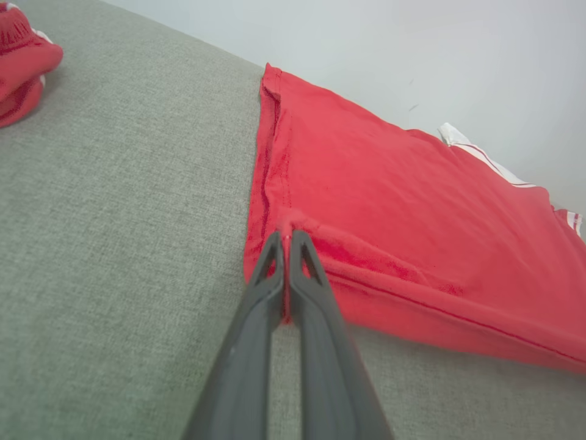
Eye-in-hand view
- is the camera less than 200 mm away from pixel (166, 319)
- yes
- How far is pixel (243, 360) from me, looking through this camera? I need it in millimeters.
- It's about 61 mm away.
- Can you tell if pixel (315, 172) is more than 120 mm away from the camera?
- yes
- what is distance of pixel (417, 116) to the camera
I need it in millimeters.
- The camera is 579 mm from pixel (417, 116).
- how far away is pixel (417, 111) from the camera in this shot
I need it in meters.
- It's roughly 0.573 m from the lens.
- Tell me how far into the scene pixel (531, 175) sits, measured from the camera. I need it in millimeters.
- Looks like 665 mm.
